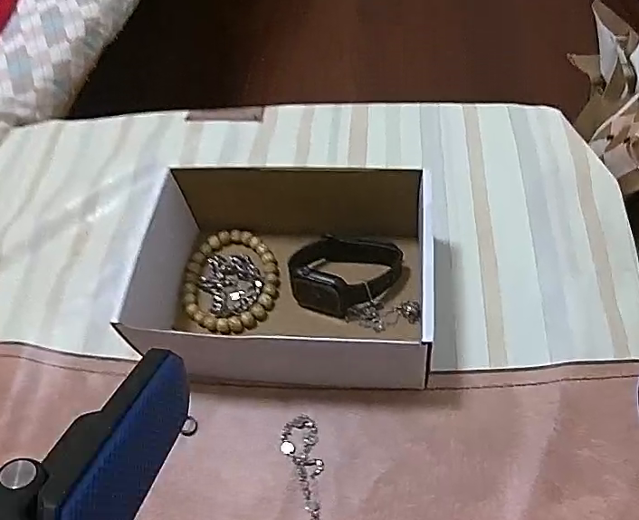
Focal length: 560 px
**Say the depth of the spot at (x=236, y=504). No need to be exact.**
Approx. 12 inches.

**Say the depth of the spot at (x=356, y=376). No need to be exact.**
Approx. 12 inches.

**Say the depth of the spot at (x=454, y=55). No need to be exact.**
Approx. 46 inches.

**Say the depth of the spot at (x=402, y=86). No need to be exact.**
Approx. 45 inches.

**Say the depth of the spot at (x=571, y=132). No need to be exact.**
Approx. 16 inches.

